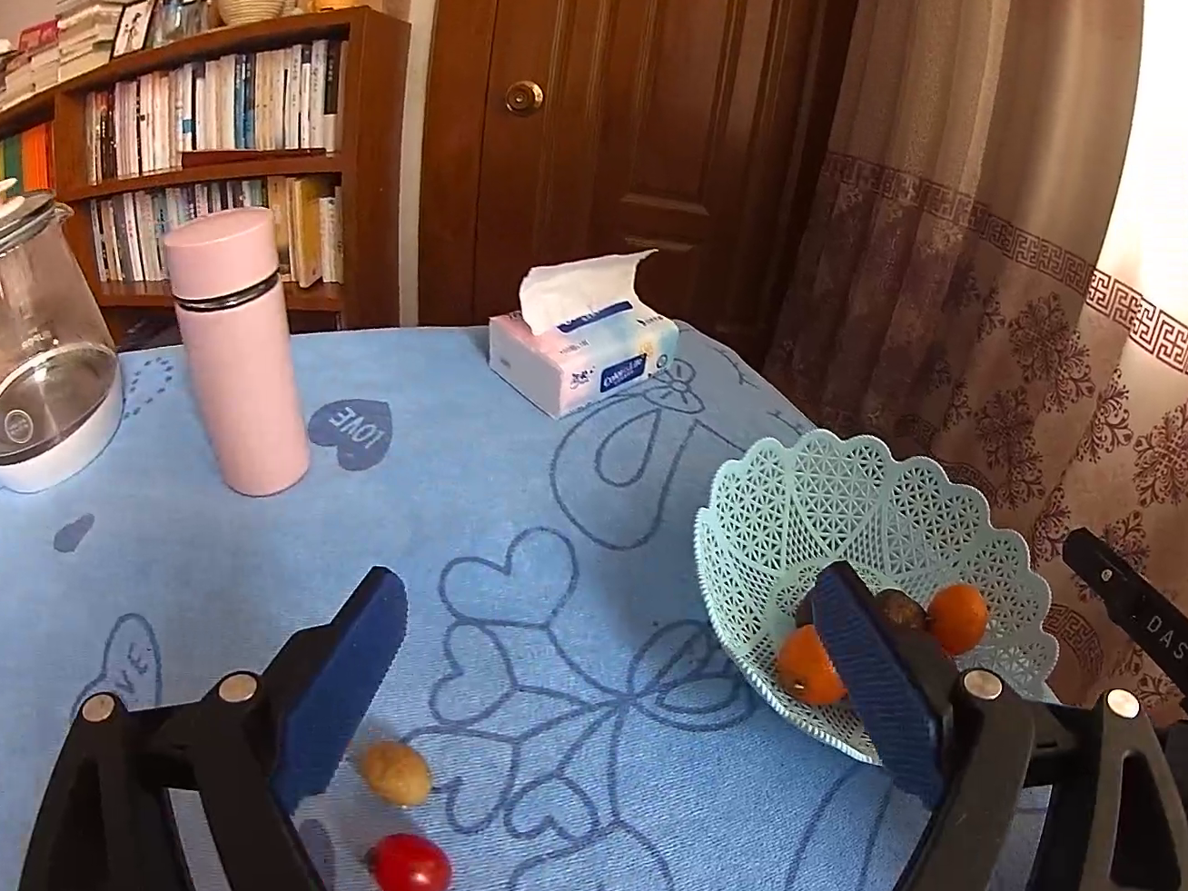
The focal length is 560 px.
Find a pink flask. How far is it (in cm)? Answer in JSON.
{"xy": [223, 257], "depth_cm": 21.3}
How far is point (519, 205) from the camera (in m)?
1.079
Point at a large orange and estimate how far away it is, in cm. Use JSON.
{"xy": [955, 613], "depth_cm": 24.1}
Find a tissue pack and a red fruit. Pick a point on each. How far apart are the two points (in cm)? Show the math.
Tissue pack: pixel (597, 351), depth ~ 39.9 cm
Red fruit: pixel (410, 867), depth ~ 13.5 cm
Gap across the image ~ 20.8 cm
Depth gap = 39.9 - 13.5 = 26.4 cm
Distance = sqrt(gap across the image**2 + depth gap**2) = sqrt(20.8**2 + 26.4**2) = 33.6 cm
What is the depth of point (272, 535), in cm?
26.8
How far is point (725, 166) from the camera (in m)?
1.054
